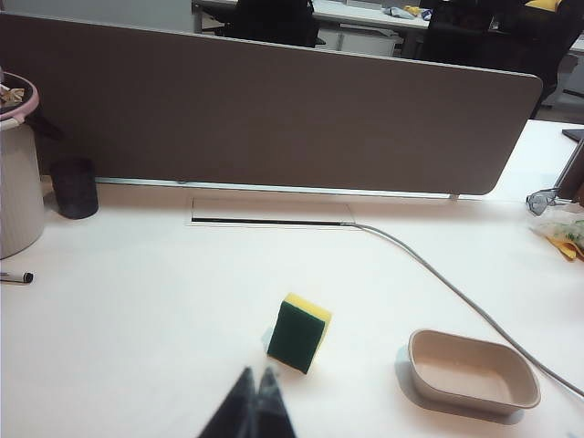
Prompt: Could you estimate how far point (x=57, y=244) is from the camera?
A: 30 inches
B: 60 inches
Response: A: 30 inches

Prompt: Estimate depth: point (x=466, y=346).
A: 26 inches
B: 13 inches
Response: A: 26 inches

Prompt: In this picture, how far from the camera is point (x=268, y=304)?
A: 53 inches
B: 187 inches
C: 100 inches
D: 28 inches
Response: D: 28 inches

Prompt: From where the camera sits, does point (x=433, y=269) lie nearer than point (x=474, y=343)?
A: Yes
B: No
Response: B: No

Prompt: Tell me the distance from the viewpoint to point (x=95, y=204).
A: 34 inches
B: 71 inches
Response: A: 34 inches

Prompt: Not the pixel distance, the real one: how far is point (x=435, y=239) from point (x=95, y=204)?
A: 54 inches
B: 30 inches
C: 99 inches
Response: B: 30 inches

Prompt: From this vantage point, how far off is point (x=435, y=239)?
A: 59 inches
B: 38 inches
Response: B: 38 inches

